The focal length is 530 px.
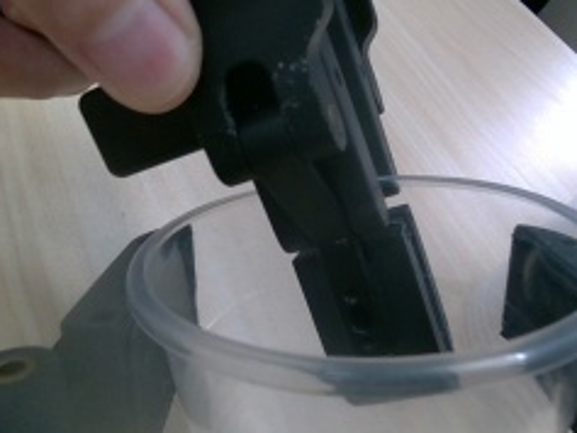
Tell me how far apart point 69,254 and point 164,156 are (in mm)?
104

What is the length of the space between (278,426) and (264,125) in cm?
4.4

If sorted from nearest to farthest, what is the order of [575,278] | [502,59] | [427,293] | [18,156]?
1. [575,278]
2. [427,293]
3. [18,156]
4. [502,59]

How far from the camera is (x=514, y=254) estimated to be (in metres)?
0.107

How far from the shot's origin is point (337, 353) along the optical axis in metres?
0.111

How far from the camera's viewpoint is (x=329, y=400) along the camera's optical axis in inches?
2.42

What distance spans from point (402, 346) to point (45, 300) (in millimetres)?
125

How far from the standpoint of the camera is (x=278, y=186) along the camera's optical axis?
8.9 centimetres

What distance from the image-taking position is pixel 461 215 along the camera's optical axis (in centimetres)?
12.2

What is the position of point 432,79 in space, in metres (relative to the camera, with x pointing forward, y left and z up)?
(0.372, -0.102, 0.097)

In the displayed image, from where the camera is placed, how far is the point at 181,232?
101 millimetres

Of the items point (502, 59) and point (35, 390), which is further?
point (502, 59)

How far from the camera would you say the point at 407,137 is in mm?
312

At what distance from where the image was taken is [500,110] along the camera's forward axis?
378 millimetres

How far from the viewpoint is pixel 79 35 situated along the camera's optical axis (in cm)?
7.2

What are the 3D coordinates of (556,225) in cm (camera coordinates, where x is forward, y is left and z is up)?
(9.8, -5.1, -0.2)

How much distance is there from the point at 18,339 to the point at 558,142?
0.363m

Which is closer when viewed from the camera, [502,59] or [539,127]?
[539,127]

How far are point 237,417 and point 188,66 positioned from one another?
0.163 feet

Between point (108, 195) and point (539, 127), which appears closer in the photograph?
point (108, 195)

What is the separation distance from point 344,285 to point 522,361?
0.149 ft

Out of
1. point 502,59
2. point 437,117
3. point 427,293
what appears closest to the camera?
point 427,293

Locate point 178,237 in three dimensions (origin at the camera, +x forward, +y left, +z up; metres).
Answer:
(0.100, 0.020, -0.004)
